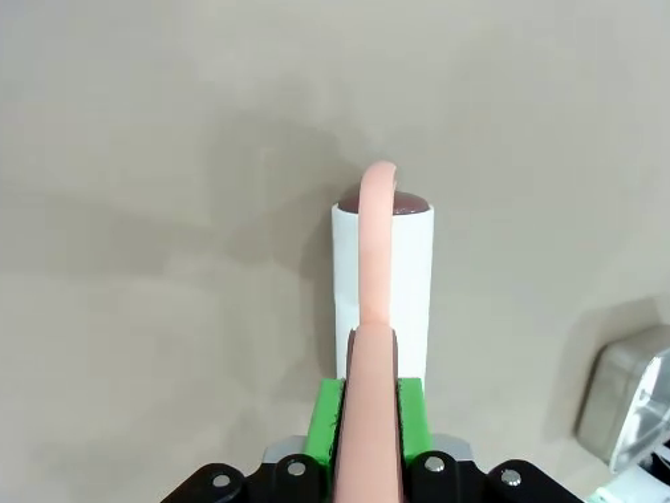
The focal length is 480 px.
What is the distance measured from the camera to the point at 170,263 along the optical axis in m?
0.199

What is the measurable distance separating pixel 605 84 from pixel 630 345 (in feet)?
0.764

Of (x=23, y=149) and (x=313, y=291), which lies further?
(x=313, y=291)

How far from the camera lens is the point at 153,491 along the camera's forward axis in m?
0.218

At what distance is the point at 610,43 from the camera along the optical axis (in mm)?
303

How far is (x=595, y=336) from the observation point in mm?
377

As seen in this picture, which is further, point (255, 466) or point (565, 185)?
point (565, 185)

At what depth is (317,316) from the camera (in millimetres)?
240

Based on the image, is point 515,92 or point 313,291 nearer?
point 313,291

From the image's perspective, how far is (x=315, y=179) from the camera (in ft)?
0.727

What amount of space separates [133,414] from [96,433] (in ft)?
0.070

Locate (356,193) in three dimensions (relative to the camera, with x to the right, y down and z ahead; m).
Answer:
(0.010, -0.028, 0.233)

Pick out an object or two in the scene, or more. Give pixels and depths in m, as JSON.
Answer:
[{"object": "drum", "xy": [411, 280], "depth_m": 0.196}]

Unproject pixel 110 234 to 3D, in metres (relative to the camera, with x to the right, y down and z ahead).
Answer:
(-0.092, -0.008, 0.184)

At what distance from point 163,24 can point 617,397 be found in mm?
425

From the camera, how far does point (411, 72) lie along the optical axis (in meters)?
0.231

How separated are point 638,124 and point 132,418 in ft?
1.390

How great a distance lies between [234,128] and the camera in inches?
7.79
